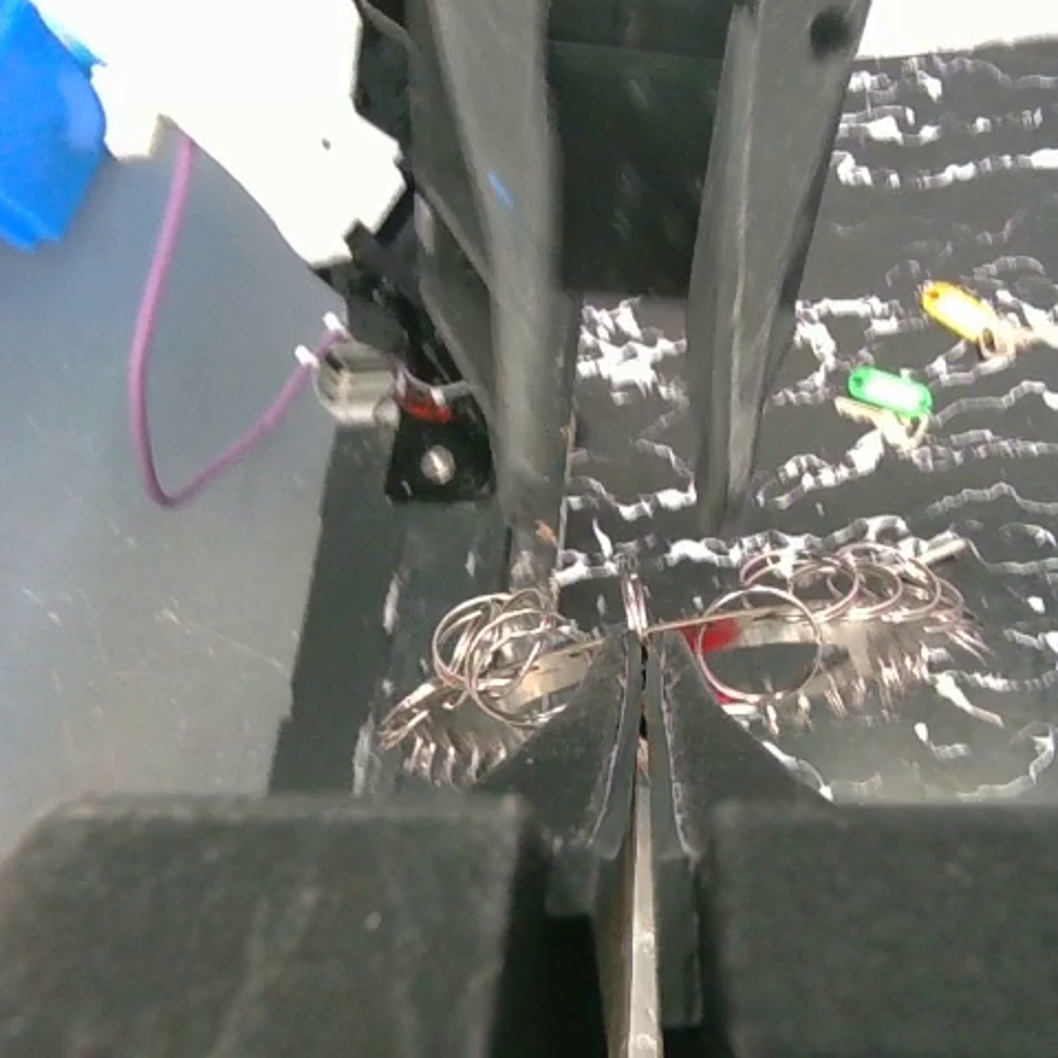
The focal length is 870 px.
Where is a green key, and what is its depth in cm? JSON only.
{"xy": [887, 391], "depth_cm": 50.2}
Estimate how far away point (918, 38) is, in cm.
60.3
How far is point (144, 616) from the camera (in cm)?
53.2
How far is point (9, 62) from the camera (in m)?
0.61
